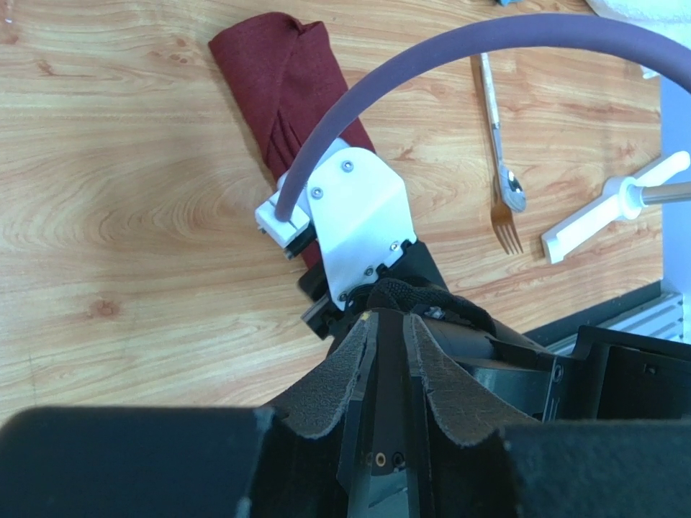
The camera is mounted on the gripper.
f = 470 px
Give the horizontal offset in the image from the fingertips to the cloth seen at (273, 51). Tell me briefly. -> Maybe 8.2cm to the left.
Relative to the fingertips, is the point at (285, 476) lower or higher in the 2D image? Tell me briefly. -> The point at (285, 476) is lower in the 2D image.
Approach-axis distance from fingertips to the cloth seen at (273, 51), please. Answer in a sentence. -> It's 22.9cm.
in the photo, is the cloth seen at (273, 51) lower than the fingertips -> No.
